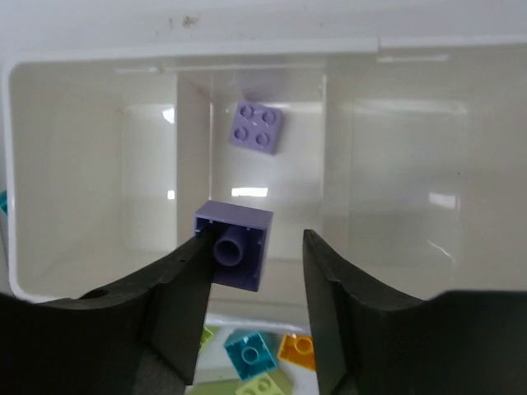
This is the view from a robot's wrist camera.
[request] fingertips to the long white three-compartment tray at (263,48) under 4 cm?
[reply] No
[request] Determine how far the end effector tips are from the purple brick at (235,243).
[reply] 1.9 cm
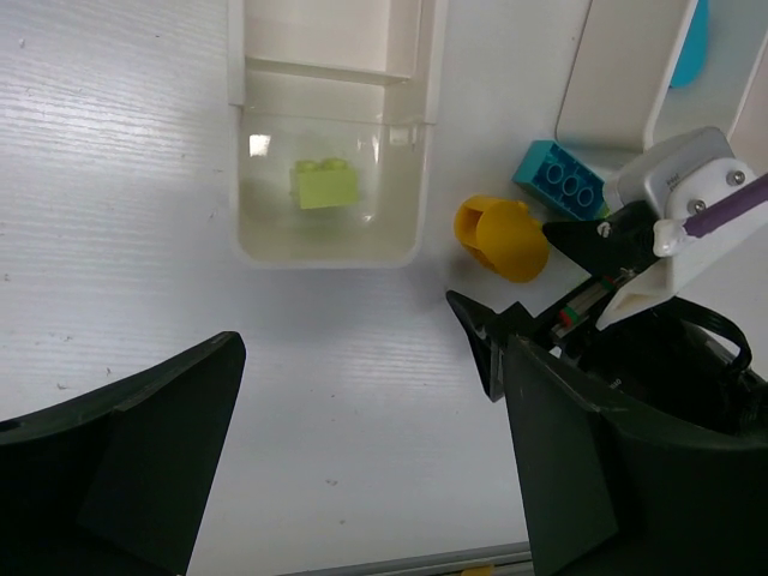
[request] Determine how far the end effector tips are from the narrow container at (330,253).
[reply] 11.1 cm
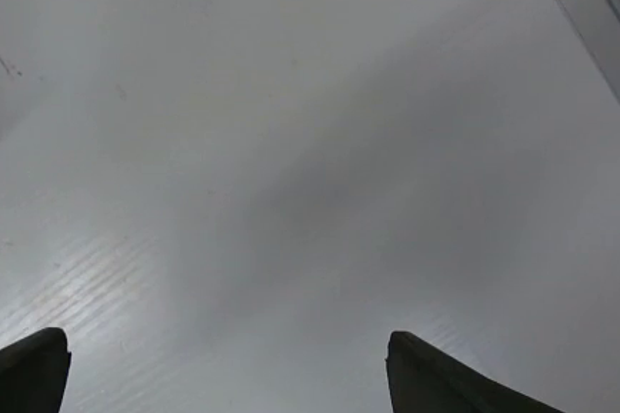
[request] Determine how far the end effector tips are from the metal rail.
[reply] 26.5 cm
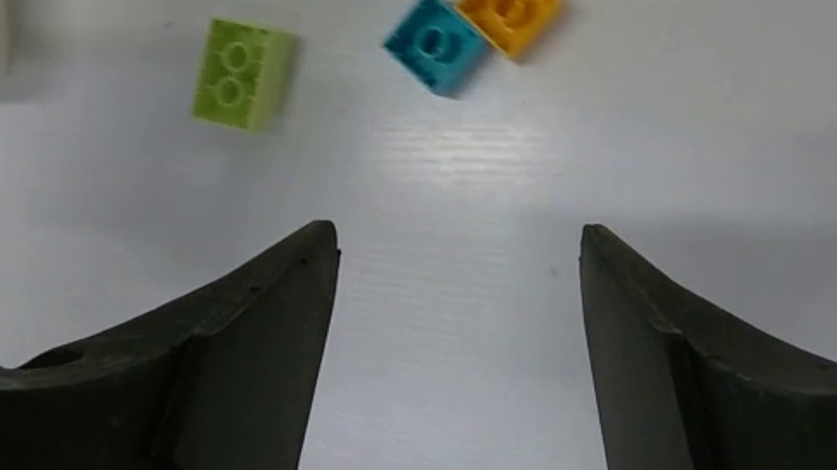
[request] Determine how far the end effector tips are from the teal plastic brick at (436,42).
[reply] 15.6 cm
